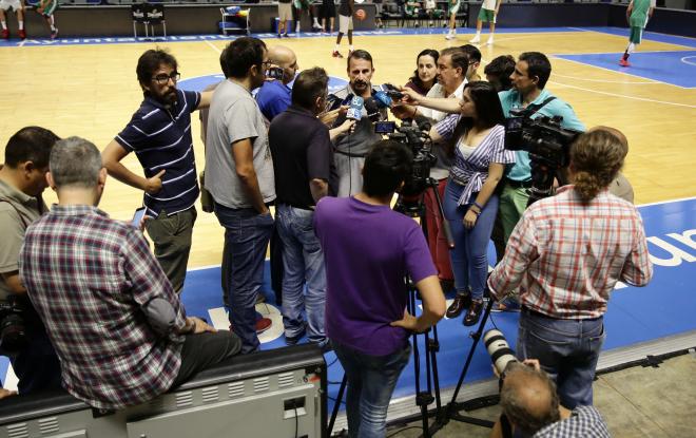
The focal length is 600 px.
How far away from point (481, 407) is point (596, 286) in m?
1.29

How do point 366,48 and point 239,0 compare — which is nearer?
point 366,48

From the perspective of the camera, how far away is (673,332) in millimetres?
4371

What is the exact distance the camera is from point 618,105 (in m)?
10.7

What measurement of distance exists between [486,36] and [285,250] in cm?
1698

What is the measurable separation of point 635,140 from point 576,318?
7.03m

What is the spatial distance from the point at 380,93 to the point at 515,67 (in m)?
1.05

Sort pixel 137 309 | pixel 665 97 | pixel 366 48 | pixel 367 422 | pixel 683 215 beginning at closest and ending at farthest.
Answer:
pixel 137 309 < pixel 367 422 < pixel 683 215 < pixel 665 97 < pixel 366 48

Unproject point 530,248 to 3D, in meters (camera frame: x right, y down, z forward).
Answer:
(0.78, 0.13, 2.57)

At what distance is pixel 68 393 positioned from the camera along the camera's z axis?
2451 mm

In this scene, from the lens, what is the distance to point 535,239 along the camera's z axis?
2551mm

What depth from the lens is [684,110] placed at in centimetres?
1057

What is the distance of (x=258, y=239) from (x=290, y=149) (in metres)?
0.59

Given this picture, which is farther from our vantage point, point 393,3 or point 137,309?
point 393,3

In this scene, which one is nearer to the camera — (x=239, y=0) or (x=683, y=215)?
(x=683, y=215)

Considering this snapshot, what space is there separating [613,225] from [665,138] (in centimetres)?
745

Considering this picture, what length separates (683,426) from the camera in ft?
11.3

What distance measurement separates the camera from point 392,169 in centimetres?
246

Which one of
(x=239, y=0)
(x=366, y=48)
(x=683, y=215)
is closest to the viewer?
(x=683, y=215)

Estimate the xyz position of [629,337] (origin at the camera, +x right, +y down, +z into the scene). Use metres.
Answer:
(2.02, 0.85, 4.33)

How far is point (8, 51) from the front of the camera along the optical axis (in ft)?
47.4

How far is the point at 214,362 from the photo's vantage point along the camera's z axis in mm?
2680

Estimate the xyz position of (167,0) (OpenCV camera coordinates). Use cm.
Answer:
(-577, -696, 1917)
